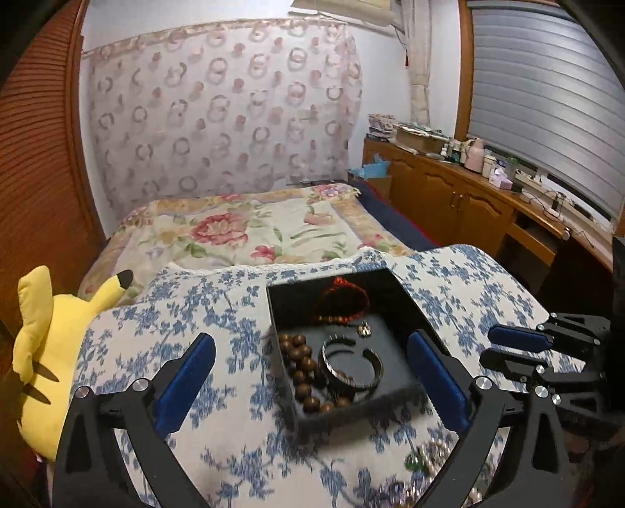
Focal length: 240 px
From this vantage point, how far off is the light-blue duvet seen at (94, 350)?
No light-blue duvet in view.
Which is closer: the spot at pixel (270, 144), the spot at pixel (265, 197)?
The spot at pixel (265, 197).
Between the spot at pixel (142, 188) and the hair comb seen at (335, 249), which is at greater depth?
No hair comb in view.
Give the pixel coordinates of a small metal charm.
(364, 330)
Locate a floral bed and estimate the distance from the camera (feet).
(250, 235), 3.1ft
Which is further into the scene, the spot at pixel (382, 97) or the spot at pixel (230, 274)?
The spot at pixel (382, 97).
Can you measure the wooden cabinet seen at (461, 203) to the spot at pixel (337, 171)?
3.9ft.
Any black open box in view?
Yes.
